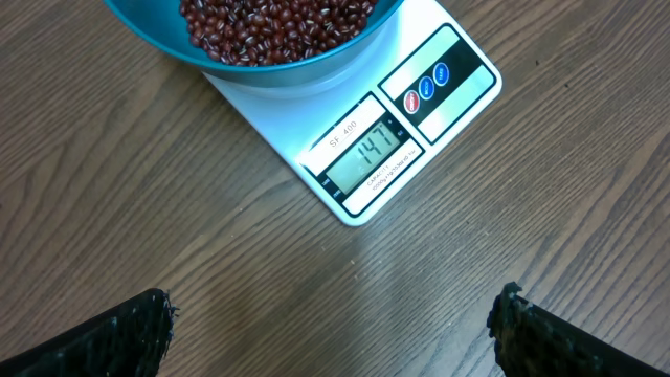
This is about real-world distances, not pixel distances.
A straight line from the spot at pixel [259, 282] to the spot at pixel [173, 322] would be 6.5 cm long.
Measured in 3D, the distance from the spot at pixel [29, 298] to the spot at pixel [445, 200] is 30.0 cm.
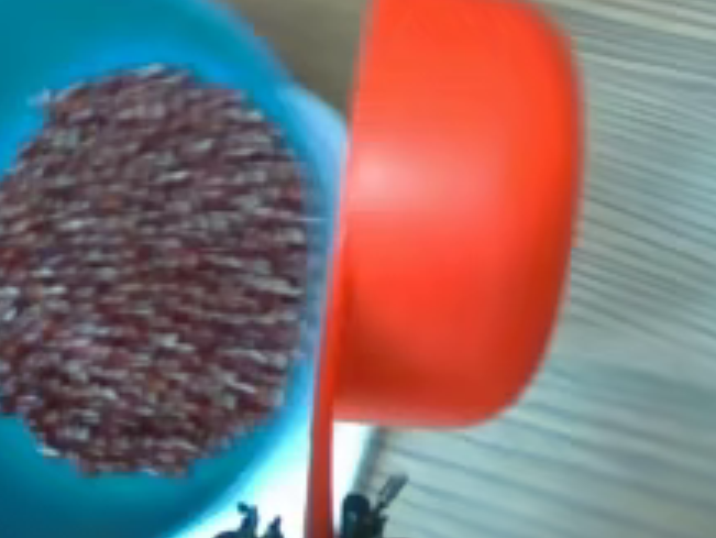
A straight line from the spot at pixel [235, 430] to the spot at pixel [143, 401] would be 3.1 cm long.
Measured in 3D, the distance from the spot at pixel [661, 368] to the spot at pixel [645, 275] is 2.9 cm.
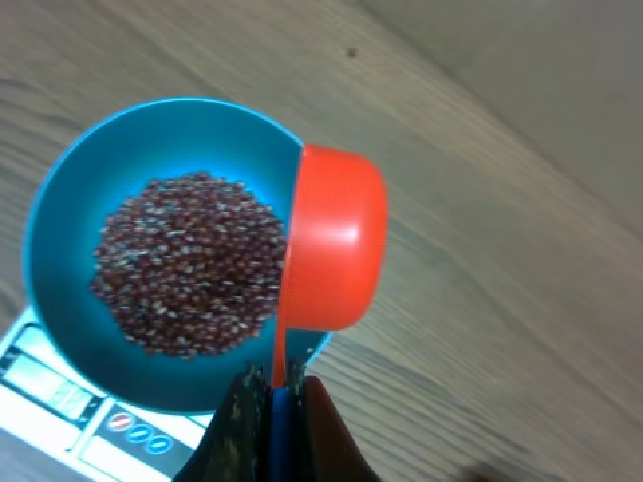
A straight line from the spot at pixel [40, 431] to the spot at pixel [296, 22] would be 36.9 cm long.
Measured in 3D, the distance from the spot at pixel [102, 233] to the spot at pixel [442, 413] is 29.2 cm.
